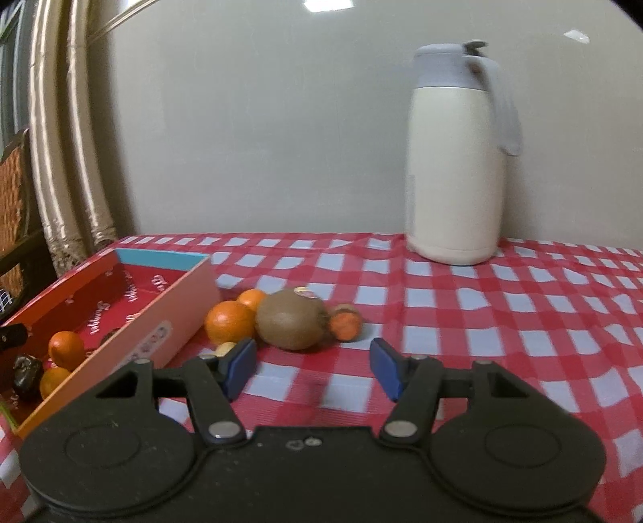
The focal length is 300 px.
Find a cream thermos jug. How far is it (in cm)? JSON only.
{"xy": [463, 120], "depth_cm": 25.7}
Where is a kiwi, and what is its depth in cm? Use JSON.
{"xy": [291, 316], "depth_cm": 22.1}
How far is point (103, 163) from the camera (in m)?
0.574
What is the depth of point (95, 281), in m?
0.296
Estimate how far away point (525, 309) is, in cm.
24.0
